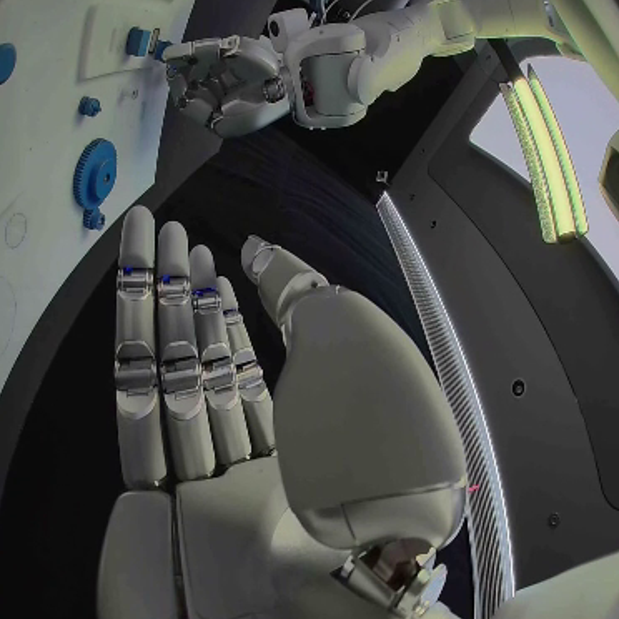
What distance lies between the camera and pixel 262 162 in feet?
5.633

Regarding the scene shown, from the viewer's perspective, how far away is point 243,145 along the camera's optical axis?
1701mm

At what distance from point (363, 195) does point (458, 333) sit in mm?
2216

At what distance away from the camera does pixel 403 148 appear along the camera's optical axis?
2802 millimetres

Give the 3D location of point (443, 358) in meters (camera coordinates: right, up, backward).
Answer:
(1.121, -0.313, -1.665)

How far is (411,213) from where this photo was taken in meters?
2.553

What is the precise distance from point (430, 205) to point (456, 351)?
141.5 cm

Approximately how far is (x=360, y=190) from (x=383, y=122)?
34.52 inches

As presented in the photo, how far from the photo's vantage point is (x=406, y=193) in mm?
2728

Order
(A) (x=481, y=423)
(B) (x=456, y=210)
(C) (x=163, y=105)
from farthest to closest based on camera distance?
1. (B) (x=456, y=210)
2. (A) (x=481, y=423)
3. (C) (x=163, y=105)

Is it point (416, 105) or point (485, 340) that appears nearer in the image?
point (485, 340)

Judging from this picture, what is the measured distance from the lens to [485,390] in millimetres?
1260

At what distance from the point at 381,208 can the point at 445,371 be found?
2214 mm

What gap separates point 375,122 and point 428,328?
227.0cm

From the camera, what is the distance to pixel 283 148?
7.195 ft

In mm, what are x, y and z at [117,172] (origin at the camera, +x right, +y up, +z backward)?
(-227, 138, -188)

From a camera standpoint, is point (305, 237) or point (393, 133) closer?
point (305, 237)

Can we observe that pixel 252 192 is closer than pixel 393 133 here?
Yes

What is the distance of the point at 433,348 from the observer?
1.790m

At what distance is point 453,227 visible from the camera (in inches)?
74.67

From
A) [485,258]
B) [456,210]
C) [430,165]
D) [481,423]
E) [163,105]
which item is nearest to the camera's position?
[163,105]

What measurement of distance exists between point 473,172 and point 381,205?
1.523 m

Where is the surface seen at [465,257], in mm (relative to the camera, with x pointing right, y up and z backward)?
(1384, 383, -1710)
